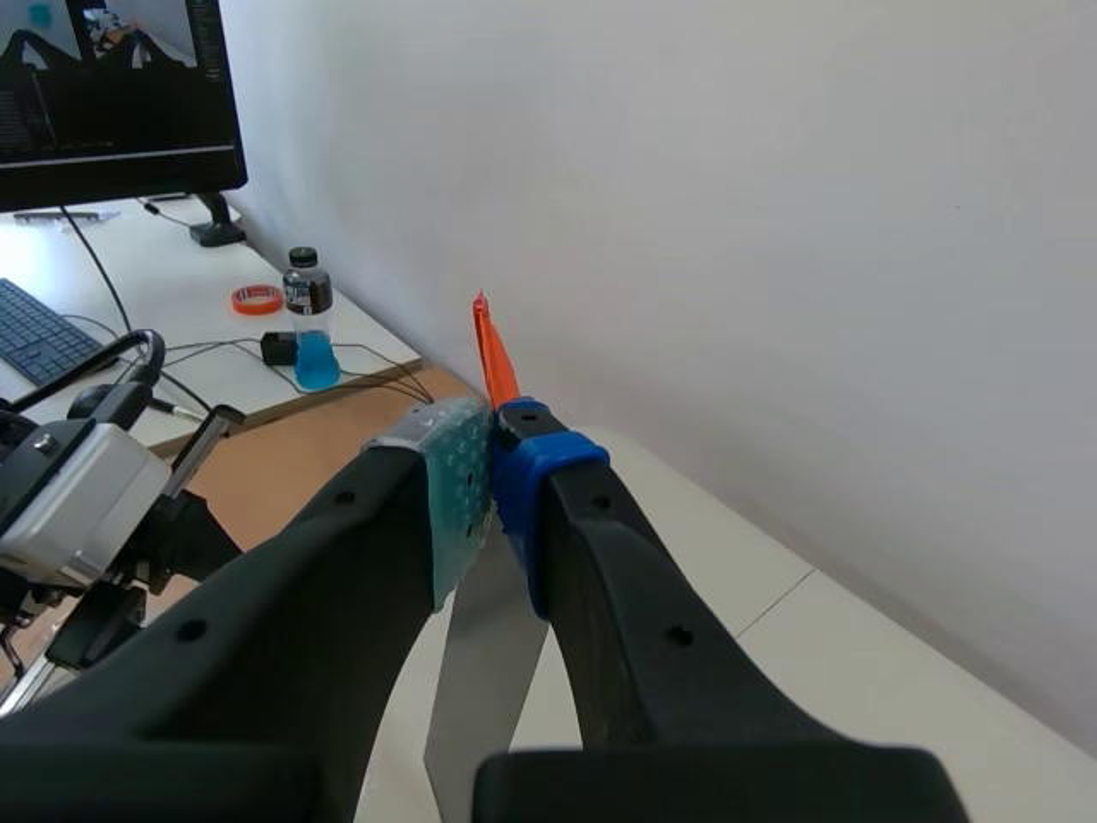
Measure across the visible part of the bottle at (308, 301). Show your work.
Real size ≈ 23.0 cm
Opposite edges: (304, 247), (316, 390)
Apparent size = √((316 − 304)² + (390 − 247)²) = 144 px
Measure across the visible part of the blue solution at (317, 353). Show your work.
Real size ≈ 9.3 cm
Opposite edges: (317, 331), (317, 390)
Apparent size = 390 − 331 = 59 px
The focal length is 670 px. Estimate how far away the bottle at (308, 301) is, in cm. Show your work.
Distance from the camera = focal length × real size ÷ apparent size = 670 × 23.0 ÷ 144 = 107.0 cm
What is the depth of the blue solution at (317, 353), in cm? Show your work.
Distance from the camera = focal length × real size ÷ apparent size = 670 × 9.3 ÷ 59 = 105.6 cm
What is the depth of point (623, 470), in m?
0.66
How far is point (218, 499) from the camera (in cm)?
87.2
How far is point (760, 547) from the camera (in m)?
0.59
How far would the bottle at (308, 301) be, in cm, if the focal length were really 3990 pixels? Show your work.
Distance from the camera = focal length × real size ÷ apparent size = 3990 × 23.0 ÷ 144 = 637.3 cm
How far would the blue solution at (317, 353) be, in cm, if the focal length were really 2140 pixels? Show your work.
Distance from the camera = focal length × real size ÷ apparent size = 2140 × 9.3 ÷ 59 = 337.3 cm
